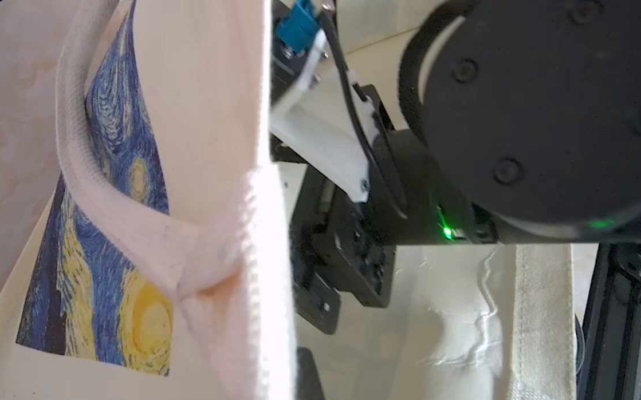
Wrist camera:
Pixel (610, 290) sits 19.0 in from the camera.
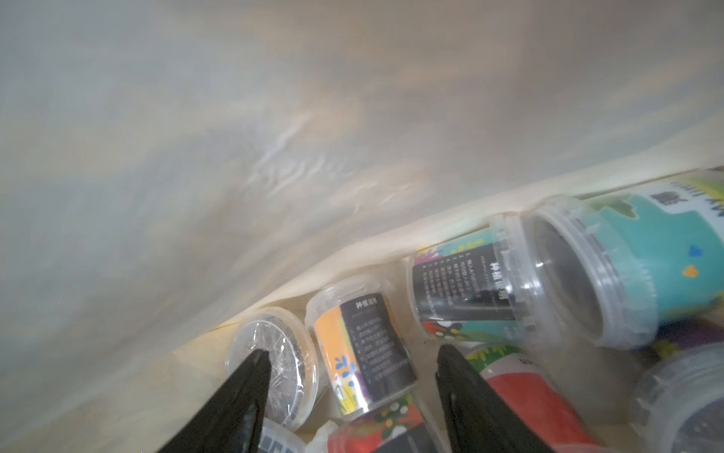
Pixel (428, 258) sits 6.6 in from the camera.
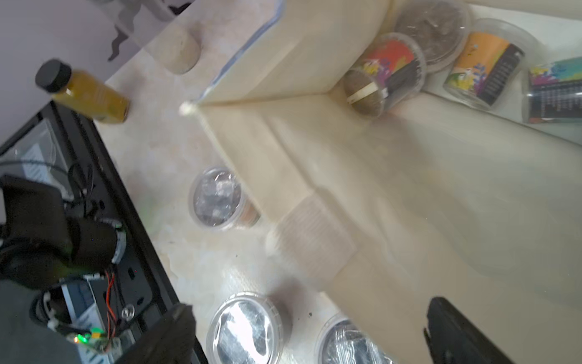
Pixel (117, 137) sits 18.3 in from the camera.
